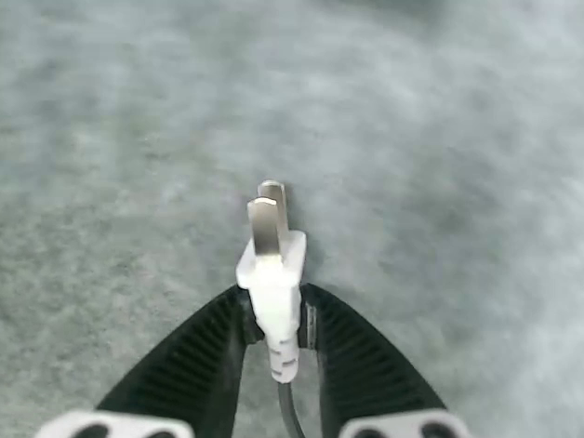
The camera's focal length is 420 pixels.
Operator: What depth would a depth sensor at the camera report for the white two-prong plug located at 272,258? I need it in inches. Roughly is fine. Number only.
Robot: 4
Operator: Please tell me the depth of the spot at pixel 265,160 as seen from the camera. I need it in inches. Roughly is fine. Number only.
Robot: 4
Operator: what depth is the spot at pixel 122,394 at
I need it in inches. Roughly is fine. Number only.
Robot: 3
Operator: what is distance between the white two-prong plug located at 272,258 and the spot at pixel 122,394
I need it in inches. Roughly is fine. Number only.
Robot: 2
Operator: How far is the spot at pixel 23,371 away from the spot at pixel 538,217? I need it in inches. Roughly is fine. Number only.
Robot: 7
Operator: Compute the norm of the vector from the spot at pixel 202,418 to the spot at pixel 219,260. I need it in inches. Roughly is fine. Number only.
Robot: 2
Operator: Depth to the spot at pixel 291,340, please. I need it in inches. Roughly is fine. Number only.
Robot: 5
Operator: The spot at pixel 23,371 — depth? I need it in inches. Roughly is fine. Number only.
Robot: 6
